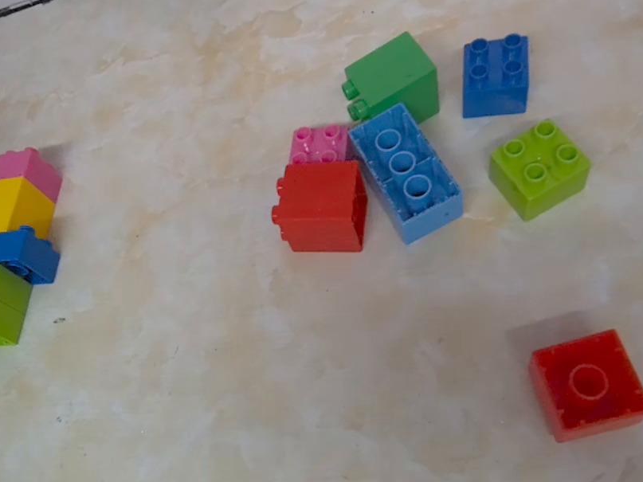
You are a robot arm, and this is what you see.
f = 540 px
Looking at this image, is the blue brick at pixel column 414, row 186 narrow enough for a gripper whose fingers open to 2cm?
=> Nope.
The camera is staying still. Which way should the pink brick at pixel column 26, row 166 move so it's centred from side to side in the photo?
=> right
To put the pink brick at pixel column 26, row 166 where the lime brick at pixel column 542, row 166 is, should it go right or left in the photo?
=> right
The blue brick at pixel column 414, row 186 is fixed in place; which horizontal direction should the pink brick at pixel column 26, row 166 be shifted to reach it?
=> right
